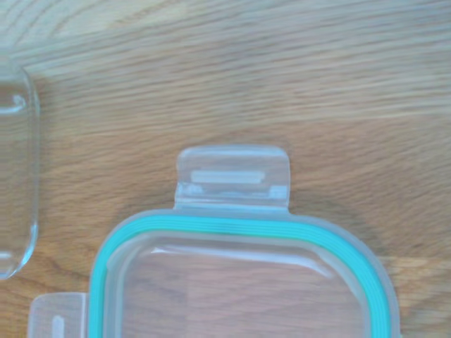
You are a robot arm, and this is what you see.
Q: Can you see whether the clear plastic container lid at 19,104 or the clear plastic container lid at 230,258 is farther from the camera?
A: The clear plastic container lid at 19,104
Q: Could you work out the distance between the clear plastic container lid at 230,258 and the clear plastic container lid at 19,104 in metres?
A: 0.14 m
